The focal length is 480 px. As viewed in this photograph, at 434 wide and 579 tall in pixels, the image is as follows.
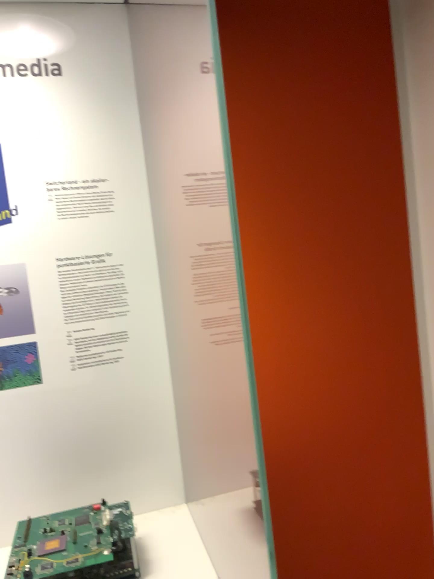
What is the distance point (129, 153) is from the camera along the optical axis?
2.50 ft

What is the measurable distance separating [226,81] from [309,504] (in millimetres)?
1037

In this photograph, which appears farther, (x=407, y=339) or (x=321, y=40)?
(x=407, y=339)

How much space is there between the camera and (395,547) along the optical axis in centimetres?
127

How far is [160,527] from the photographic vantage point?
3.04ft

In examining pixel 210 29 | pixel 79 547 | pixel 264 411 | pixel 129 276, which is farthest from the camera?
pixel 264 411

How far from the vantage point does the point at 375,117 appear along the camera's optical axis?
1.22m

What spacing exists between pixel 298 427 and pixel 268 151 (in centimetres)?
67

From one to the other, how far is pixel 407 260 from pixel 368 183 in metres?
0.23

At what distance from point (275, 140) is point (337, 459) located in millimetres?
807

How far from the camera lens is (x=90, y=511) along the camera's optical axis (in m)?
0.84

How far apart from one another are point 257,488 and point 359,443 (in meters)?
0.34

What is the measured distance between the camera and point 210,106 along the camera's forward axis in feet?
2.19

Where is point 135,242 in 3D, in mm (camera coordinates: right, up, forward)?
(-122, 62, 728)

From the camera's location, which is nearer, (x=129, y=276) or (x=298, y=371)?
(x=129, y=276)

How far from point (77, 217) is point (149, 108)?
250mm

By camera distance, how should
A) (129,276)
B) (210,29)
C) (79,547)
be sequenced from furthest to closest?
(79,547), (129,276), (210,29)

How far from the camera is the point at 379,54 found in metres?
1.21

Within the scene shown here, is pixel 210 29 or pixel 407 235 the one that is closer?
pixel 210 29

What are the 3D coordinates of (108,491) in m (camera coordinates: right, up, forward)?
(-0.19, -0.37, 0.86)

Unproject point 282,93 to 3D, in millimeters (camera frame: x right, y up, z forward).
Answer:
(157, 448, 1129)

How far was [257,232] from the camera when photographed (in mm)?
1125

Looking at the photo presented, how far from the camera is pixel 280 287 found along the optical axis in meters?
1.15
